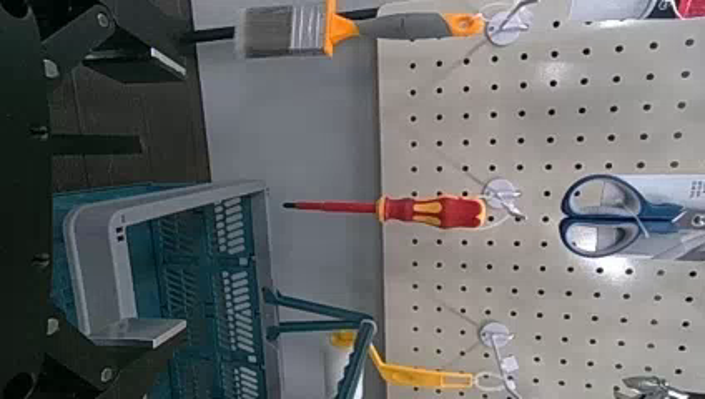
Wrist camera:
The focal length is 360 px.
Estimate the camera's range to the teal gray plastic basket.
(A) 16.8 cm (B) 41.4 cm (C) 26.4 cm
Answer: (B) 41.4 cm
